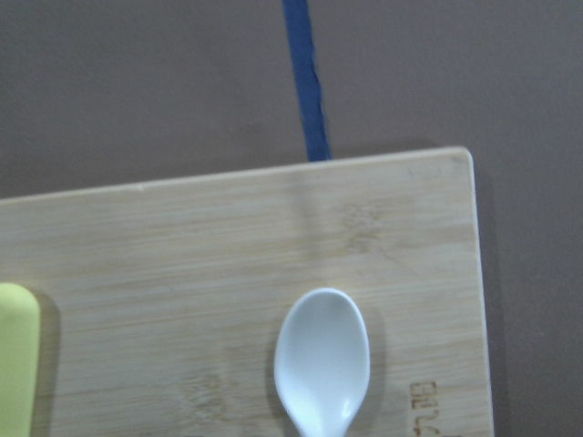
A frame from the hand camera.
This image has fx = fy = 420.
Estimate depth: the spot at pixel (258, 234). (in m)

0.156 meters from the camera.

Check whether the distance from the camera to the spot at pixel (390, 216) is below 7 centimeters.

no

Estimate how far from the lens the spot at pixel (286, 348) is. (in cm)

Around 15.3 centimeters.

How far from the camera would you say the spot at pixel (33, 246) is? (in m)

Maybe 0.156 meters.

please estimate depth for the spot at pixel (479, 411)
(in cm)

It's about 16.3 centimeters away.

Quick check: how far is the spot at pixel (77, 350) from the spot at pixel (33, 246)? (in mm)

It's about 42 millimeters.

